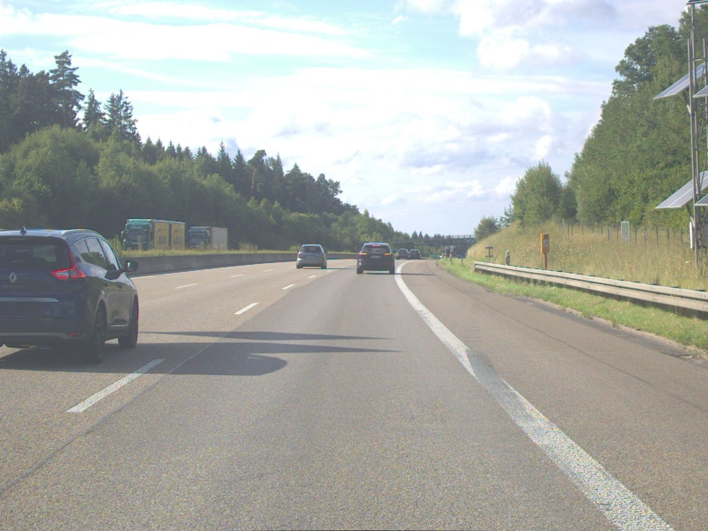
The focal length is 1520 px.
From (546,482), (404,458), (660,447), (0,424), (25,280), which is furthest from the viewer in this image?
(25,280)

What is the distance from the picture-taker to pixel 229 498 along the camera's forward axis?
8983mm

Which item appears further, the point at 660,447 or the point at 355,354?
the point at 355,354

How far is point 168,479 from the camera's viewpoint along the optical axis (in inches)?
384

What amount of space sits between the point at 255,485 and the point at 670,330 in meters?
16.4

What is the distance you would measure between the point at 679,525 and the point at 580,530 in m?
0.59

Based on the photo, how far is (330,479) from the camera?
9.77m

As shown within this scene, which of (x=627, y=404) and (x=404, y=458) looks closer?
(x=404, y=458)

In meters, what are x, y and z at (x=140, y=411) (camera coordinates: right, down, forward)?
(-1.91, 1.30, 13.57)

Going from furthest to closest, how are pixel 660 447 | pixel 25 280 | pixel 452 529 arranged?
1. pixel 25 280
2. pixel 660 447
3. pixel 452 529

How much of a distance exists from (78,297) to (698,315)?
14069 millimetres

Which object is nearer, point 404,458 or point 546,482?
point 546,482

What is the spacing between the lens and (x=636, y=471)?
10.2 m

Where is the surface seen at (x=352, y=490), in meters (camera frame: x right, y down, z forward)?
(-0.01, 1.38, 9.39)

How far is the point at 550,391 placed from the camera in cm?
1567

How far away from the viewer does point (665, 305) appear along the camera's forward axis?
101ft

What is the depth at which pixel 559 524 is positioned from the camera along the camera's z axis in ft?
27.3

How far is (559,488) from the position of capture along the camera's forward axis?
955 cm

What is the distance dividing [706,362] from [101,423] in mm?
10167

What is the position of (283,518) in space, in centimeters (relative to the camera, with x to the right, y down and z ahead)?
(-39, 141, 848)

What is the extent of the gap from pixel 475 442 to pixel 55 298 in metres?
6.30

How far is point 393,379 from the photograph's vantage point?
17068 mm

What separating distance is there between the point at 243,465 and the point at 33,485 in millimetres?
1589
